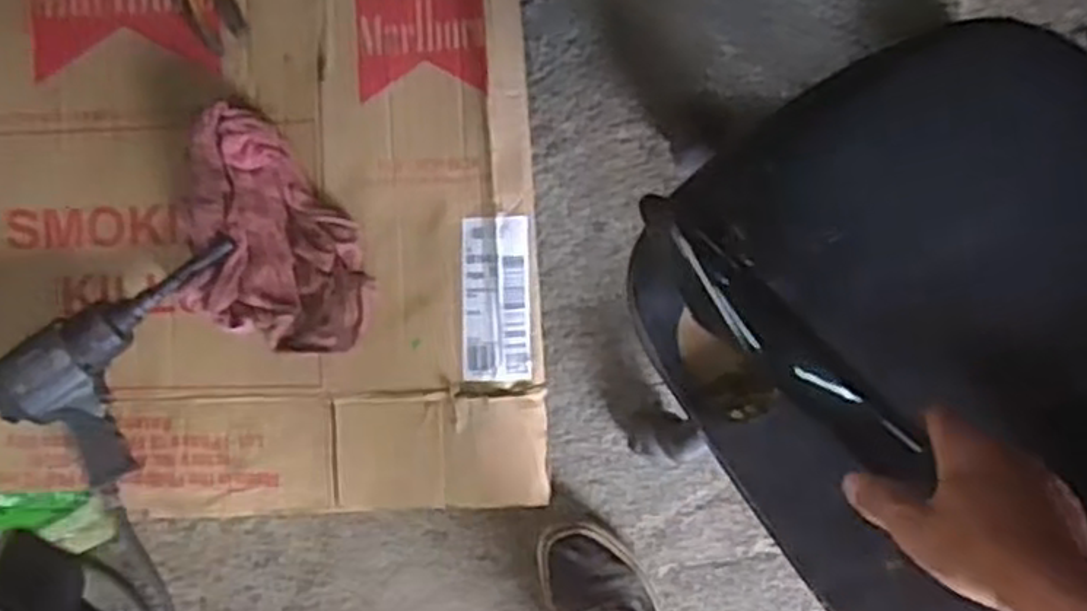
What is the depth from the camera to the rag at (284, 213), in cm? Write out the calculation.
Edges: (274, 122), (274, 350)
Physical size across the line of sight ≈ 25.0 cm
Apparent size = 350 − 122 = 228 px
Focal length ≈ 1010 px
Depth = focal length × physical size / apparent size = 1010 × 25.0 / 228 = 110.7 cm
